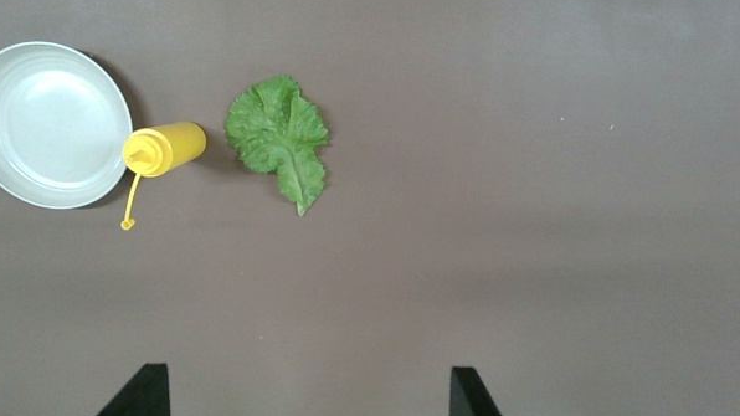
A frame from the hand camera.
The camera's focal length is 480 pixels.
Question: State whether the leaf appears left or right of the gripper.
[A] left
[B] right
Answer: [A]

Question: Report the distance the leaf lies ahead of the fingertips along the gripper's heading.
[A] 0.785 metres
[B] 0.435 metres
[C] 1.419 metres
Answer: [B]

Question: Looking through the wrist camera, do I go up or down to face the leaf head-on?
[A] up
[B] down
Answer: [A]

